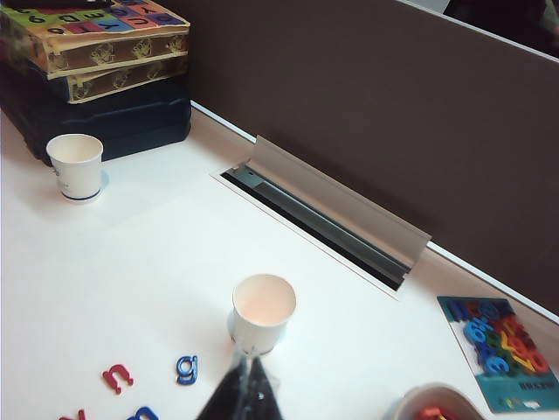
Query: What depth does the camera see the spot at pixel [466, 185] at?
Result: Estimated at 0.61 meters.
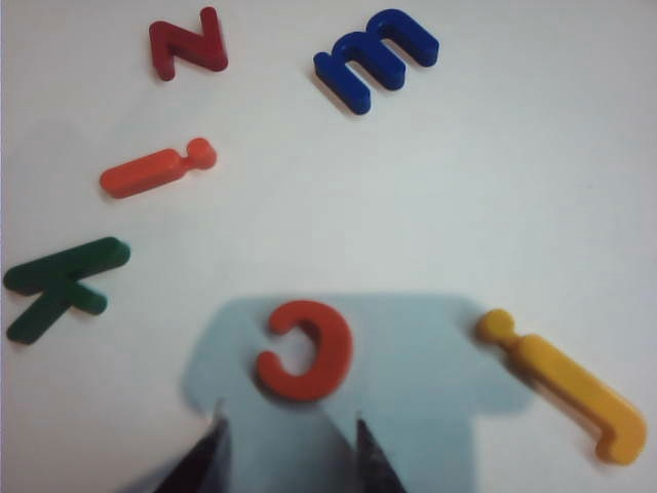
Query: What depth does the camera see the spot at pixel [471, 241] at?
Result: Estimated at 0.12 meters.
